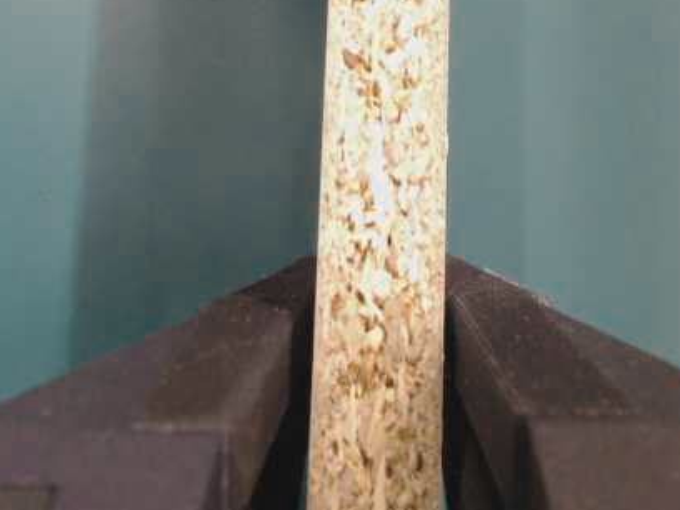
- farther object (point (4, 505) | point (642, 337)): Point (642, 337)
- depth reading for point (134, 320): 173 mm
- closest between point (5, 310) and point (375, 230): Point (375, 230)
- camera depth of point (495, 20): 185 mm
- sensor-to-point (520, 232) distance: 178 mm
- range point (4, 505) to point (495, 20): 133 mm
